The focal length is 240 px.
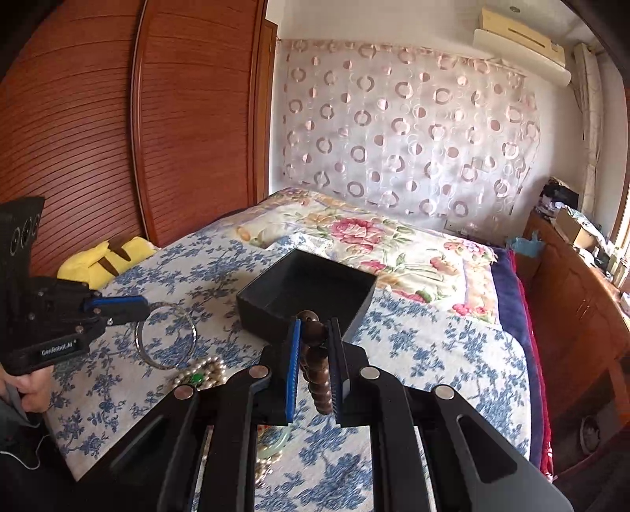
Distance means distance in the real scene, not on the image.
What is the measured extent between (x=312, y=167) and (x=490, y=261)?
1.722m

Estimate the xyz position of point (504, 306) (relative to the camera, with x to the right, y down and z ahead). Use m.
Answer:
(0.784, 0.167, 0.759)

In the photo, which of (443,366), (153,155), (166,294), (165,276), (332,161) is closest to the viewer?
(443,366)

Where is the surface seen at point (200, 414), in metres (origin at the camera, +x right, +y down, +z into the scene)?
(-0.038, 0.050, 0.064)

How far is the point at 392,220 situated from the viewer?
1321mm

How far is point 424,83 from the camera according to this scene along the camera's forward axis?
135.1 centimetres

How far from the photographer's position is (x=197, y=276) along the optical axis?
37.6cm

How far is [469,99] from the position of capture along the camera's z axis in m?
1.248

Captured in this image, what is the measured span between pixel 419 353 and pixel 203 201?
114.1 centimetres

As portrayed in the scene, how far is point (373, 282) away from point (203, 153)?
1.047m

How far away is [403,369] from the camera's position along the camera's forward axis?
0.254 metres

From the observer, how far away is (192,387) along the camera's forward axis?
0.224 ft

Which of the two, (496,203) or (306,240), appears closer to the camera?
(306,240)

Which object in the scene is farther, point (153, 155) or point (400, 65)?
point (400, 65)

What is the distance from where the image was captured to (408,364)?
26.0cm

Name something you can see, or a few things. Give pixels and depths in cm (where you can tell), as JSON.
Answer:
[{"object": "yellow plush", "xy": [106, 256], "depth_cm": 51.4}, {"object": "box", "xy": [264, 315], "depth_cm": 25.0}, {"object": "wooden wardrobe", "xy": [177, 118], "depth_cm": 75.4}, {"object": "green bangle", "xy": [273, 448]}]

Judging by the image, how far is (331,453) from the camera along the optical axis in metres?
0.172

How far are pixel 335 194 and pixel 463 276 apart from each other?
1.528 metres
